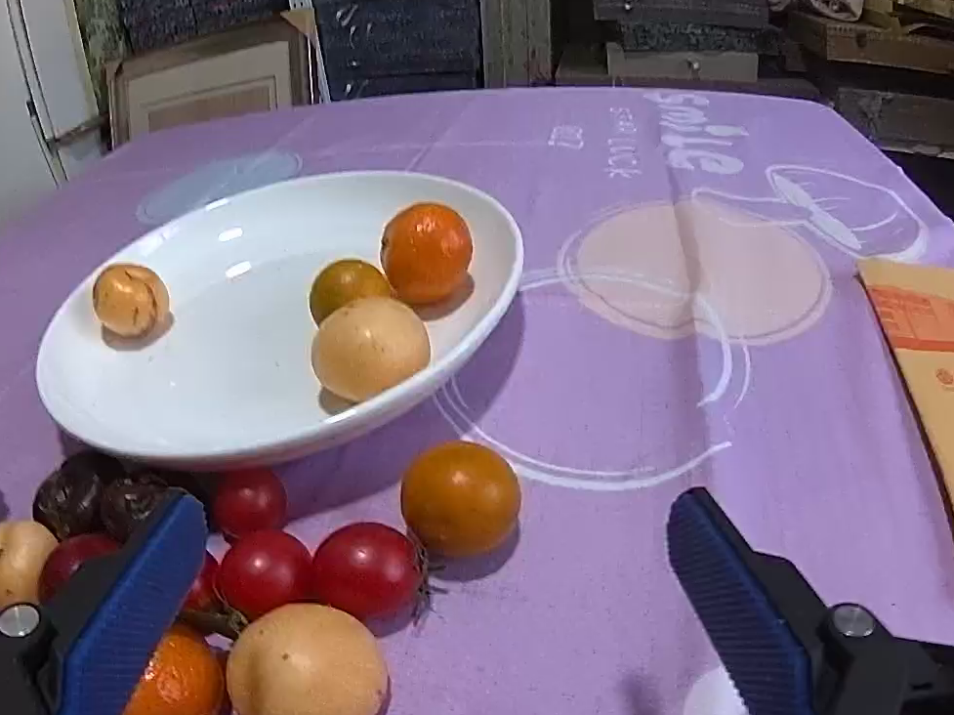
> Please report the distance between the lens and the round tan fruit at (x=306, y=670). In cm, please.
13.8 centimeters
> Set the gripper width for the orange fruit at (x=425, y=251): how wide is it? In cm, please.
4.3 centimeters
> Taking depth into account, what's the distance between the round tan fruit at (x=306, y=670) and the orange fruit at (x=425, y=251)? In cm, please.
19.2 centimeters
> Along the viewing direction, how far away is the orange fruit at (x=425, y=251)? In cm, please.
27.8 centimeters
